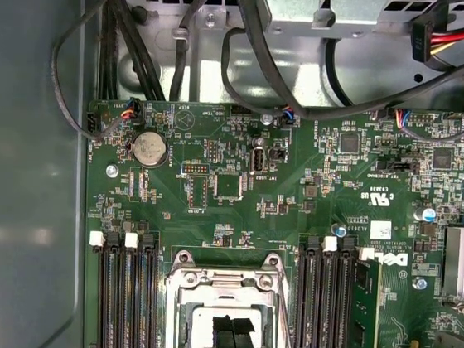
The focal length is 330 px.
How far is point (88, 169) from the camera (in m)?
0.20
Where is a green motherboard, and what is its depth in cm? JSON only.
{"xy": [229, 186], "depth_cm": 20.4}
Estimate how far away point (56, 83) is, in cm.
16.1
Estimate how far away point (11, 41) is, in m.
0.13
